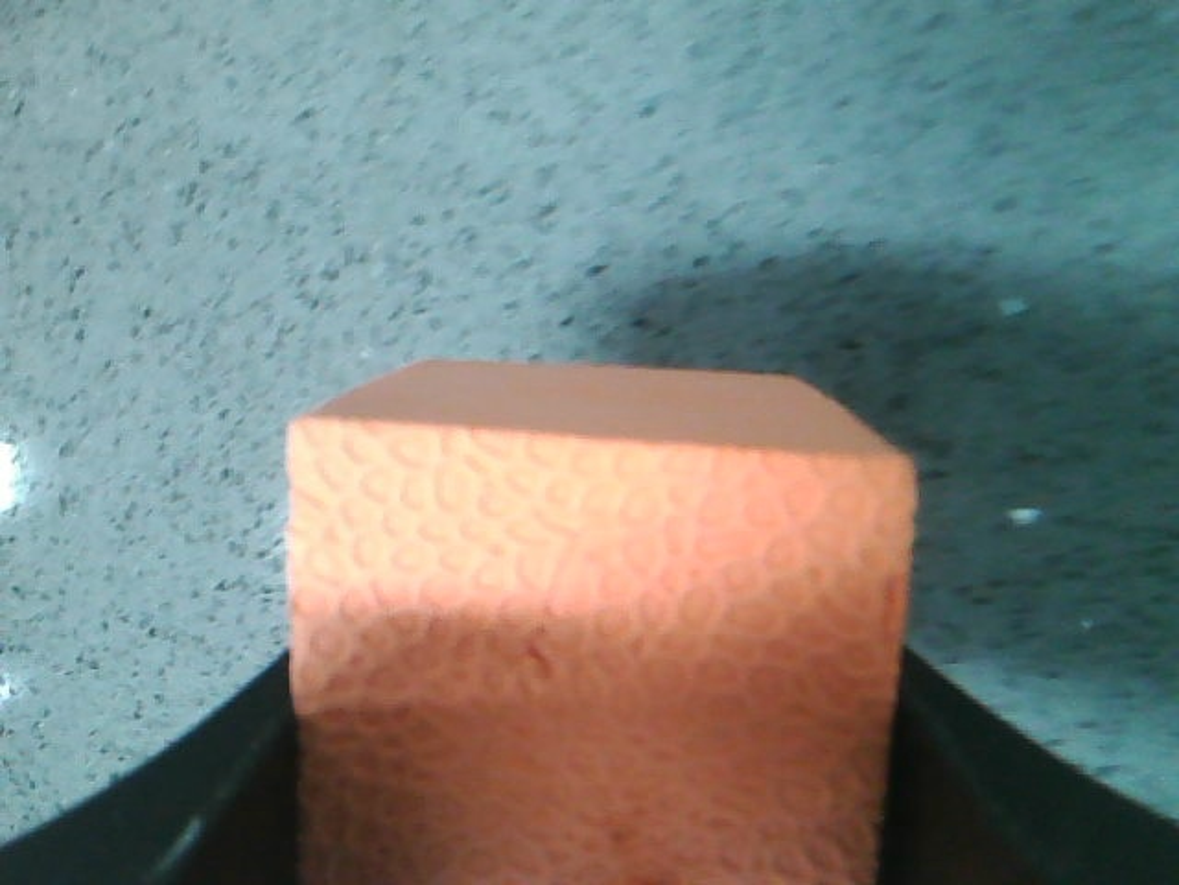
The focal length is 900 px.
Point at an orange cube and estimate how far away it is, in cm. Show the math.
Location: (599, 598)
Opposite edges: (291, 623), (903, 623)
Apparent size = 903 − 291 = 612 px
Physical size ≈ 5.9 cm
Depth = focal length × physical size / apparent size = 900 × 5.9 / 612 = 8.7 cm
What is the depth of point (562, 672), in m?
0.088
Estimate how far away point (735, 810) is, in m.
0.089
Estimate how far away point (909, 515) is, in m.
0.085
